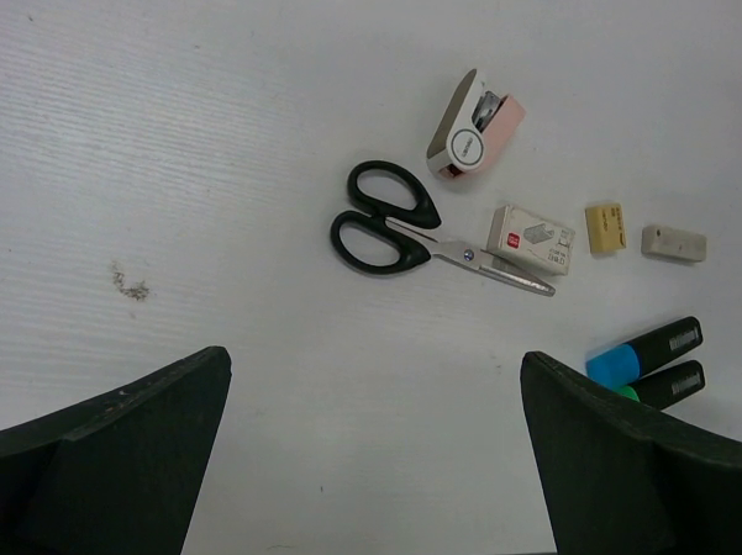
> Say whether the arm needs to shift left or right to align with the scissors seen at 404,228. Answer in a sentence.
To reach the scissors seen at 404,228, the hand has to go right.
> how far the blue-ended highlighter from gripper fingers
Answer in a sentence.
The blue-ended highlighter is located 25.0 cm from the end effector's fingertips.
> Forward distance along the tool axis, fingertips to the scissors seen at 404,228? Answer in a sentence.
Looking down the gripper's axis, the fingertips are behind the scissors seen at 404,228 by 13.0 cm.
